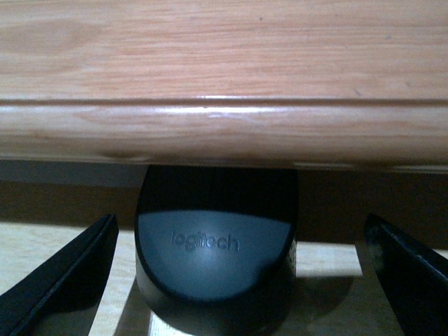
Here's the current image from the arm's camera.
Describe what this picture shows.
A dark Logitech device, which looks like a computer mouse, sits below a light wooden edge, with black gripper fingers on either side.
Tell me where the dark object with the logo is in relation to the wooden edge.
The dark object is below the wooden edge in the view.
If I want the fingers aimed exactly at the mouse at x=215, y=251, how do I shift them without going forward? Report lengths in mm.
6 left, 3 down
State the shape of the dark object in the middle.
Rounded, with a curved lower edge
